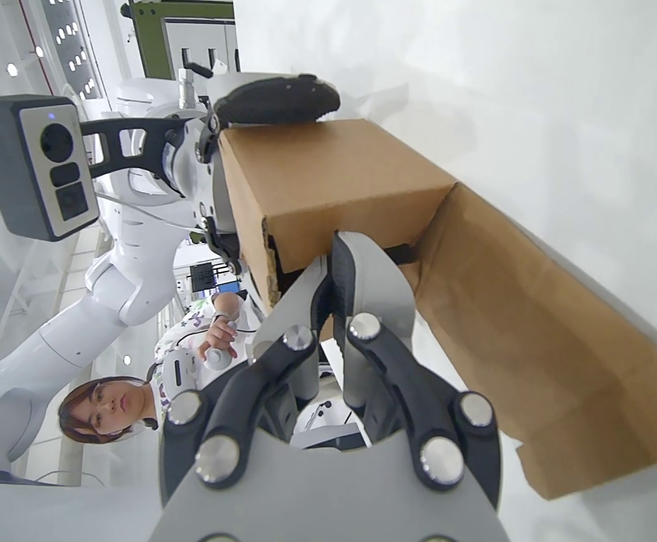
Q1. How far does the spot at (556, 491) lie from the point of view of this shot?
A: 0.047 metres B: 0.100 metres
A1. B

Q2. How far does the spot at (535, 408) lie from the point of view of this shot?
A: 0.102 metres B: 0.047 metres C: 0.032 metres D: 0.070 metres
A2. A

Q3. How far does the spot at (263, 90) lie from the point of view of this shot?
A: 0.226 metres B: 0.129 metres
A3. B

